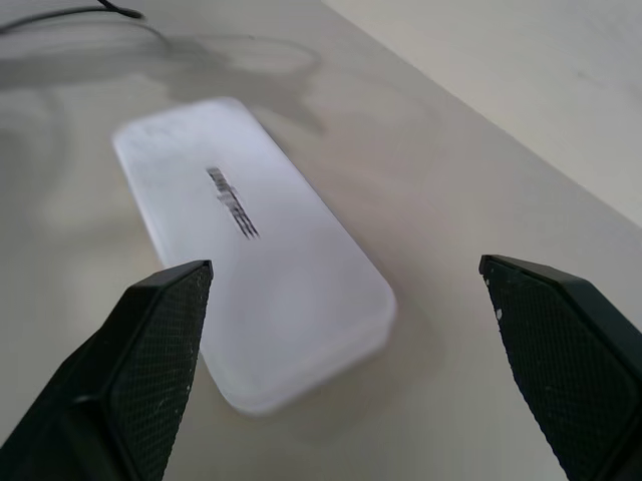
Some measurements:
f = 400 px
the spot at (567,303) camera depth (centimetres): 6.9
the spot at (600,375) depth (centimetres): 6.1
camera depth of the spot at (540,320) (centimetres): 7.6
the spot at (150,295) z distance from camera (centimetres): 7.1
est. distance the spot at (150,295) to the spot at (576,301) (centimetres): 7.6
